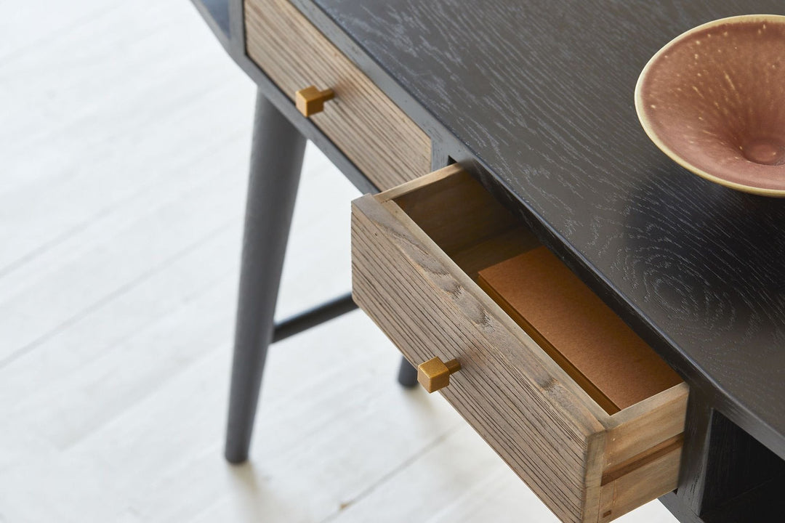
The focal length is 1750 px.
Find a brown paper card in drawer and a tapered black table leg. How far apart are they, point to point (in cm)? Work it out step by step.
Brown paper card in drawer: at (578, 328), depth ≈ 171.1 cm
Tapered black table leg: at (260, 262), depth ≈ 236.2 cm
Difference across the image ≈ 36.5 cm
Depth difference = 236.2 - 171.1 = 65.1 cm
Total distance = √(difference across the image² + depth difference²) = √(36.5² + 65.1²) = 74.6 cm
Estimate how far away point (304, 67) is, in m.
1.969
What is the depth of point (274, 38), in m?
2.009
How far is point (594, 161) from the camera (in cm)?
169.3
